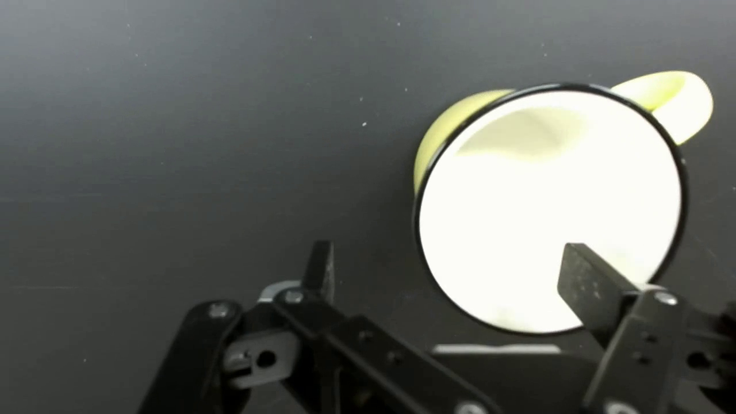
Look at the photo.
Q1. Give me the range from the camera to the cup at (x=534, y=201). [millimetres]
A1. About 221 mm from the camera.

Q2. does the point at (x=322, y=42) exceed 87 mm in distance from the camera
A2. Yep

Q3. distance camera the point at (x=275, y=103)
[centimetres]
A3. That's 22.4 cm.

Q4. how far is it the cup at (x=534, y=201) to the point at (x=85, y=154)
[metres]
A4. approx 0.246 m

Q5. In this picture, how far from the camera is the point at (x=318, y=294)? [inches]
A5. Estimated at 4.7 in.

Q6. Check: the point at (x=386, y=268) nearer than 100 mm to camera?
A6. Nope

